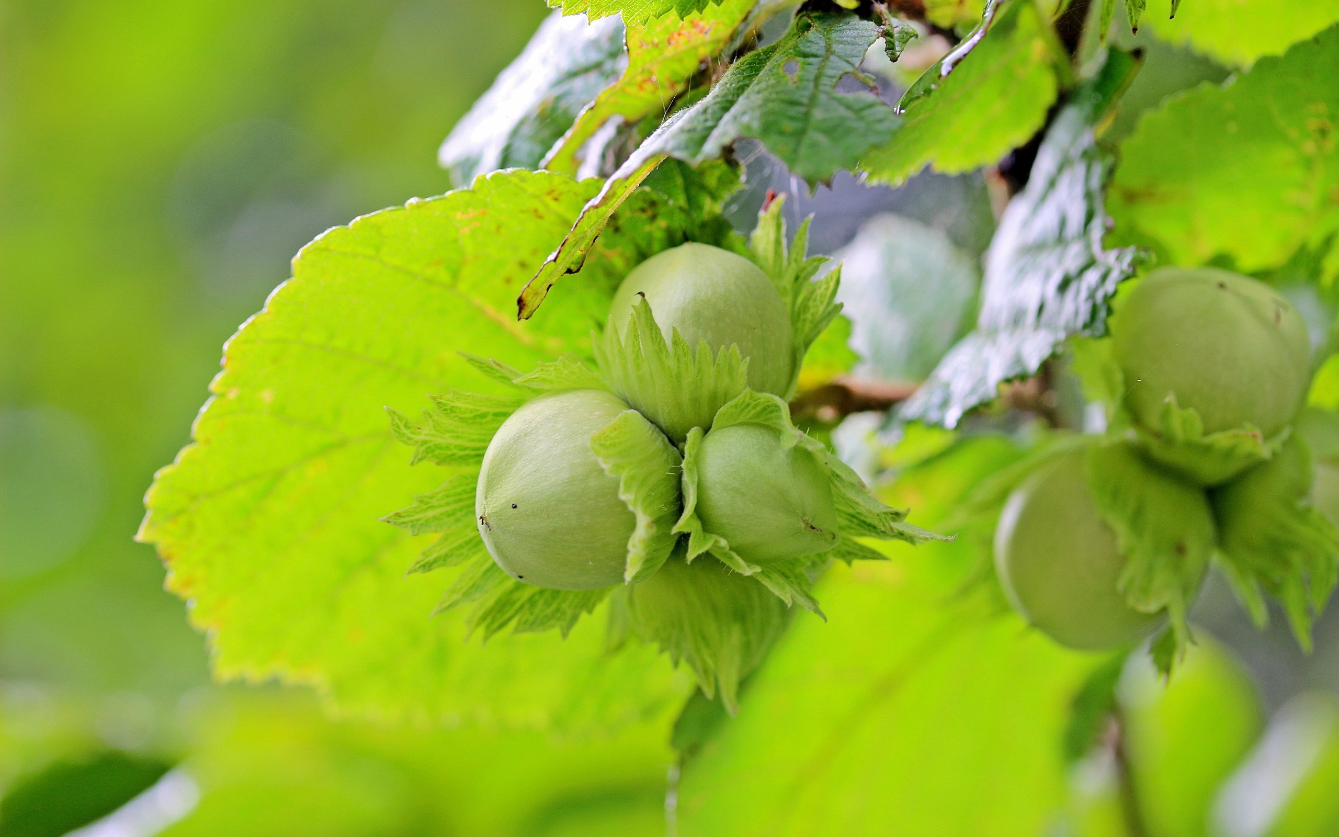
Q: Which is nearest the camera out of the unripe nut at x=555, y=494 and the brown twig at x=849, y=398?
A: Going with the unripe nut.
Q: Could you figure out which of the cluster of hazelnuts at x=733, y=461 and the blurred leaf at x=350, y=472 is farther away?
A: The more distant is the blurred leaf.
Q: How far should the jaws open to grab the unripe nut at x=555, y=494 (inches)?
A: Close to 0.6 inches.
Q: what is distance of the green hazelnut at x=1065, y=560 to the camera
Answer in inches.
A: Maybe 6.4 inches.
Q: Grasp planning: width of the green hazelnut at x=1065, y=560 (inches)?
A: About 0.8 inches.
